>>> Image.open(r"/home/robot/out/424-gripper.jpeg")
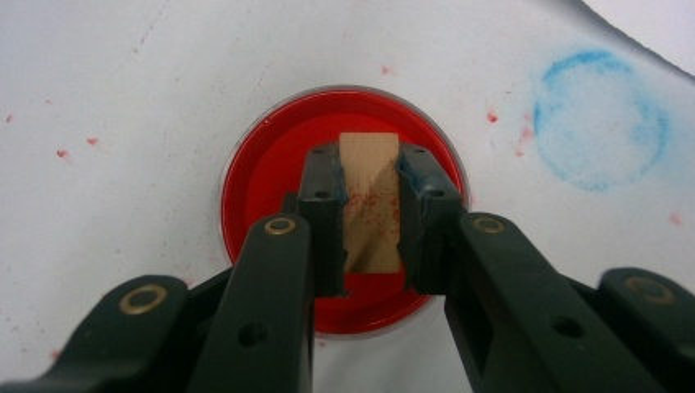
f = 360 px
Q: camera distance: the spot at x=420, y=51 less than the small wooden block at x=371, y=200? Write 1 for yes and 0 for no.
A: 0
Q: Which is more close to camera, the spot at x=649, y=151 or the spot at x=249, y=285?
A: the spot at x=249, y=285
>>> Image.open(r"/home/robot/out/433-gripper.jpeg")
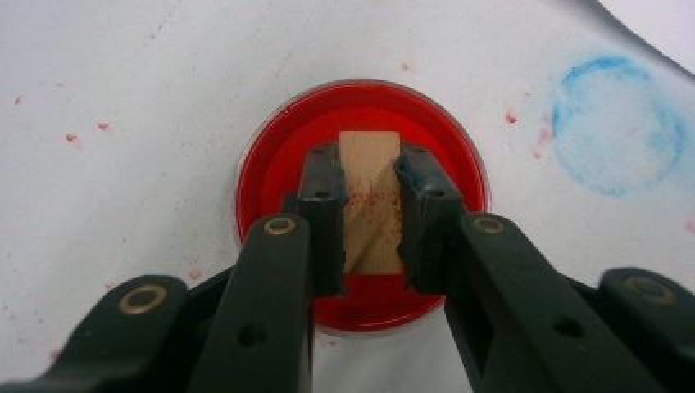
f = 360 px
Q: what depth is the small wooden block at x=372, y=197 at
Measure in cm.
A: roughly 9.7 cm
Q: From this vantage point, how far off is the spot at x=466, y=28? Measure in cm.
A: roughly 12.7 cm
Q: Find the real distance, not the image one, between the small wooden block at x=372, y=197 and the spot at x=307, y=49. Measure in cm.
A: roughly 6.4 cm
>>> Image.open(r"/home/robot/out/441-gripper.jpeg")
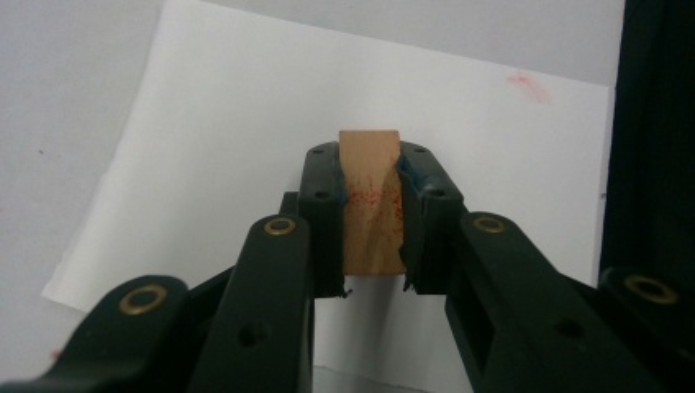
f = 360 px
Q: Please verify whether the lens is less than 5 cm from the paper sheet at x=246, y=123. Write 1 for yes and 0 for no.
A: 0
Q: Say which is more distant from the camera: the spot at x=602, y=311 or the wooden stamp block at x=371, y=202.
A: the wooden stamp block at x=371, y=202
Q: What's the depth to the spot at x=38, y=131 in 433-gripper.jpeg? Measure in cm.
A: roughly 12.5 cm
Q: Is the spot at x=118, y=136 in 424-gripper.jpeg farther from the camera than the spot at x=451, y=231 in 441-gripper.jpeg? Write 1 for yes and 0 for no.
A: 1
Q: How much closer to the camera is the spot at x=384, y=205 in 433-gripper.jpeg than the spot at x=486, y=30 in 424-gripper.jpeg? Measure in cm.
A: 2.9 cm
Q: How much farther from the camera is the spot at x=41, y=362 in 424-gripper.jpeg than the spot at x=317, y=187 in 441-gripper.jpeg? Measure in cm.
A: 4.1 cm
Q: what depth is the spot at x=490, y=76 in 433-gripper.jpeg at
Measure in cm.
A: roughly 12.5 cm
